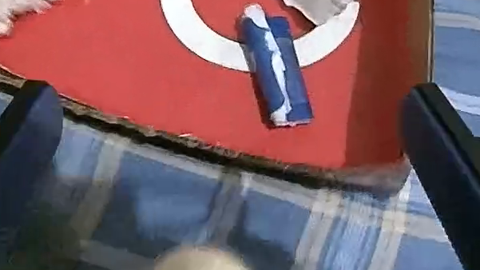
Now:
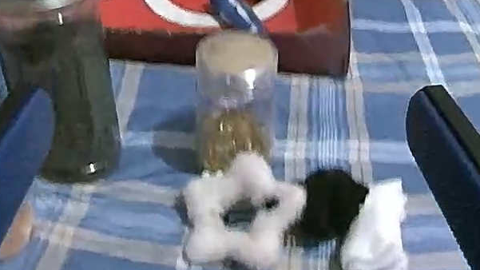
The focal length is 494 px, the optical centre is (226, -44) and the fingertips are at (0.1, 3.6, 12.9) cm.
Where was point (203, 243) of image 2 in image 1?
out of view
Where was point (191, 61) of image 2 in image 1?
[187, 151]
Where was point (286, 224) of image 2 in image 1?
out of view
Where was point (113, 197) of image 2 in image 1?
out of view
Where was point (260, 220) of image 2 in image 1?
out of view
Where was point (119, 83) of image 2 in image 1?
[91, 166]
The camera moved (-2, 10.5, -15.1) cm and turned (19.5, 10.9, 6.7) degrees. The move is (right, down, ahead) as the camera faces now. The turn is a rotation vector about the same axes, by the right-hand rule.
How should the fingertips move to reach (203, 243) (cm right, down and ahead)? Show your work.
Same point in image 1: out of view, so can't triangulate
Depth ~ 20.1 cm
Right of the camera ~ -1.1 cm
Down from the camera ~ 13.3 cm
From the fingertips = (right, down, depth) - fingertips = (-1.1, 13.3, 20.1) - (0.1, 3.6, 12.9) = (-1.2, 9.7, 7.2) cm
Between the fingers? no
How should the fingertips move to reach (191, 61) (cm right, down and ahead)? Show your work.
Same point in image 1: (187, 151)
Lens distortion: noticeable, but triangulation still works here
Corrected for the turn = (187, 151) rotated by (-19.5, -10.9, -6.7) degrees = (109, 409)
Disparity in y = 409 - 61 = 348 px
Pixels from centre = 409 - (-44) = 453 px
Depth = (focal length * move down - pixels from centre * move ahead) / disparity = (494 * 10.5 - 453 * (-15.1)) / 348 = (5187 - (-6840.3)) / 348 = 12027.3 / 348 = 34.6 cm
Right of the camera ~ -2.5 cm
Down from the camera ~ 7.5 cm
From the fingertips = (right, down, depth) - fingertips = (-2.5, 7.5, 34.6) - (0.1, 3.6, 12.9) = (-2.6, 3.9, 21.7) cm
Between the fingers? no
